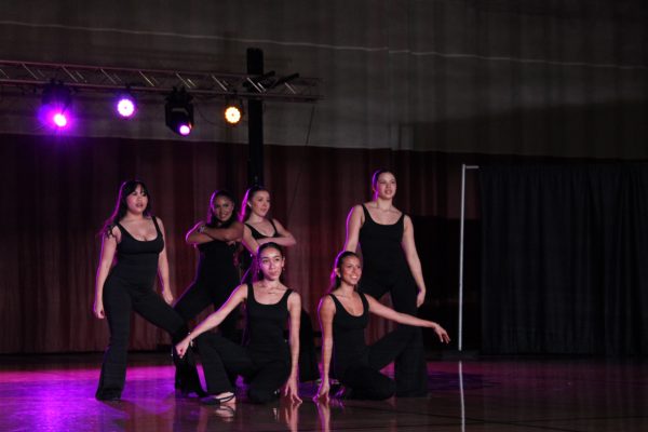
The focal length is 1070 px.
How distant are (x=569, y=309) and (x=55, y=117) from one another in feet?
18.1

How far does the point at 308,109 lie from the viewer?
12047 mm

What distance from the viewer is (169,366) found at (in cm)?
947

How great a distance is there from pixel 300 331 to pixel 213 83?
5092mm

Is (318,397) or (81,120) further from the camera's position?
(81,120)

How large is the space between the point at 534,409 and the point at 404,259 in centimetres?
151

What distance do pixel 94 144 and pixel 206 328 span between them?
5.67m

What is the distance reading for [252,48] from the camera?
38.0 ft

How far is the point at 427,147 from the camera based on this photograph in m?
12.4

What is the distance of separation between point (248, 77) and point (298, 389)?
4.72m

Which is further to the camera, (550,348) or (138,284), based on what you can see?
(550,348)

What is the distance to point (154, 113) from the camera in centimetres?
1149

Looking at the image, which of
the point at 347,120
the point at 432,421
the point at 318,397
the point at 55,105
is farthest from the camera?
the point at 347,120

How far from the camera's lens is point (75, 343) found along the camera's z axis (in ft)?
36.6

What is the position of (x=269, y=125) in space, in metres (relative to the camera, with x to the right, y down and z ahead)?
(-0.61, -1.01, 11.91)

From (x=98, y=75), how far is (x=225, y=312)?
561cm

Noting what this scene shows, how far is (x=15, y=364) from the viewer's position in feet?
32.8

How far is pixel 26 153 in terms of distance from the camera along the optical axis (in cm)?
1097

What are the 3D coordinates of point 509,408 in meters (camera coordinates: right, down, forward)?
(0.99, 1.03, 5.72)

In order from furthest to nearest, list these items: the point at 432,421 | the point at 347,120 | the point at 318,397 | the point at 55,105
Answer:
1. the point at 347,120
2. the point at 55,105
3. the point at 318,397
4. the point at 432,421

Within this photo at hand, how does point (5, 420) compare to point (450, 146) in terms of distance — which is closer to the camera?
point (5, 420)

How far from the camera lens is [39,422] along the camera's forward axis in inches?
204

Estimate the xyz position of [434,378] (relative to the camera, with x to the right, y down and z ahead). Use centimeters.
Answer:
(83, 122, 802)
